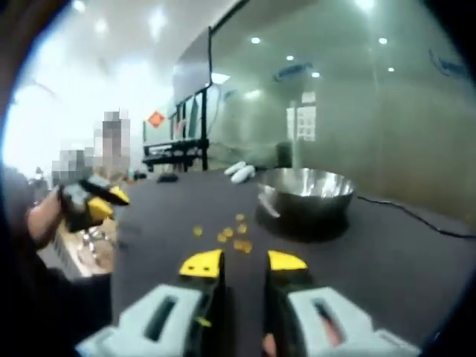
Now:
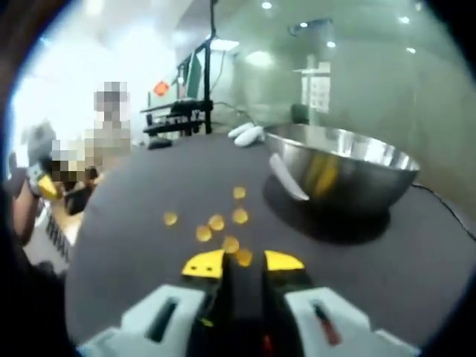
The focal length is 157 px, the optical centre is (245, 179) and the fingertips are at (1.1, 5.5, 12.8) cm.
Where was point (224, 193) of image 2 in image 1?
[228, 216]
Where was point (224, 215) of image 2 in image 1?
[232, 228]
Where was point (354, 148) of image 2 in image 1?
[316, 183]
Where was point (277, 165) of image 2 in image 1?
[263, 200]
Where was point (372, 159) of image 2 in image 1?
[328, 190]
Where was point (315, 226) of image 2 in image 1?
[292, 230]
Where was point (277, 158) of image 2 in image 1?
[263, 196]
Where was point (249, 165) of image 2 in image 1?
[244, 197]
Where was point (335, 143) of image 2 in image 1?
[302, 182]
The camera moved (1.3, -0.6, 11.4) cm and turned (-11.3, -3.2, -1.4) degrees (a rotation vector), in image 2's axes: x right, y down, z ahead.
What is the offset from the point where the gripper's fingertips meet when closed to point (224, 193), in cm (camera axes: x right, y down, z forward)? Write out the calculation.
Same point in image 1: (228, 216)
Lens distortion: small
With the camera's turn undone = (228, 216) rotated by (11.3, 3.2, 1.4) degrees = (237, 184)
Parallax in x = 237 − 224 = 13 px
Pixels from centre = 237 − 245 = -8 px
Depth = (focal length × move right − pixels from centre × move ahead) ÷ parallax = (157 × 1.3 − (-8) × 11.4) ÷ 13 = (204.1 − (-91.2)) ÷ 13 = 295.3 ÷ 13 = 22.7 cm
Right of the camera = (x − centre x) × depth ÷ focal length = (224 − 245) × 22.7 ÷ 157 = -3.0 cm
Down from the camera = (y − centre y) × depth ÷ focal length = (193 − 179) × 22.7 ÷ 157 = 2.0 cm
Offset = (right, down, depth) − fingertips = (-3.0, 2.0, 22.7) − (1.1, 5.5, 12.8) = (-4.1, -3.5, 9.9) cm
Would the fingertips close on that exact spot? no
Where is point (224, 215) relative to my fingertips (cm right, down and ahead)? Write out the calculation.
Same point in image 1: (232, 228)
Lens distortion: too large to triangulate
Depth ≈ 17.4 cm
Right of the camera = (x − centre x) × depth ÷ focal length = (224 − 245) × 17.4 ÷ 157 = -2.3 cm
Down from the camera = (y − centre y) × depth ÷ focal length = (215 − 179) × 17.4 ÷ 157 = 4.0 cm
Offset = (right, down, depth) − fingertips = (-2.3, 4.0, 17.4) − (1.1, 5.5, 12.8) = (-3.4, -1.5, 4.6) cm
Would the fingertips close on that exact spot? no
